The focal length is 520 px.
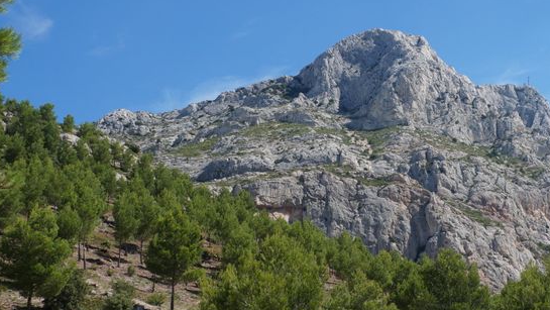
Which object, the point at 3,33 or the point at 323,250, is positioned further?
the point at 323,250

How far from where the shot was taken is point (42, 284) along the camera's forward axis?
32.6 meters

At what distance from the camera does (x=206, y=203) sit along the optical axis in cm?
7732

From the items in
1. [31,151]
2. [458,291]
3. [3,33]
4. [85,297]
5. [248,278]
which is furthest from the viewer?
[31,151]

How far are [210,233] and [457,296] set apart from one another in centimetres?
4628

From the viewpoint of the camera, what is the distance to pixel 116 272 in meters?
53.6

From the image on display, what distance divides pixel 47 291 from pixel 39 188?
25042mm

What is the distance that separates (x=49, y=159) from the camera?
70.9 meters

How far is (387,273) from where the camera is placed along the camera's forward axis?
60170 mm

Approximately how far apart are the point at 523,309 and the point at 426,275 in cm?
708

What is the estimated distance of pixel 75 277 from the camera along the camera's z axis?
3713cm

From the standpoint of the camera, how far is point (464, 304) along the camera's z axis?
2963 centimetres

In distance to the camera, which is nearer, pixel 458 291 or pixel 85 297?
pixel 458 291

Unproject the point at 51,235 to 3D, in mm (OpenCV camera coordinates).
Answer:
(-13110, 4891, 34277)

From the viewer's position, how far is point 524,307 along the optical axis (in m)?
24.9

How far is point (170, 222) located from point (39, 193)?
17.6 meters

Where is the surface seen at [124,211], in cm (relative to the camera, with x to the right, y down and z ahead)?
(-1542, 601, 5882)

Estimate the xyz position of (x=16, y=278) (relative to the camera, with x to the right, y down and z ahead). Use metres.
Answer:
(-14.34, 7.03, 32.67)

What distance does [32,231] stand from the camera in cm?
3311

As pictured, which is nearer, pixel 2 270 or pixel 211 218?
pixel 2 270

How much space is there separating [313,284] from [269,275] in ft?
5.35

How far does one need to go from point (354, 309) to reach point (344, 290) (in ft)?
52.9

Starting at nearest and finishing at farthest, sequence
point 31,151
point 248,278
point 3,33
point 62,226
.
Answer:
point 3,33 → point 248,278 → point 62,226 → point 31,151
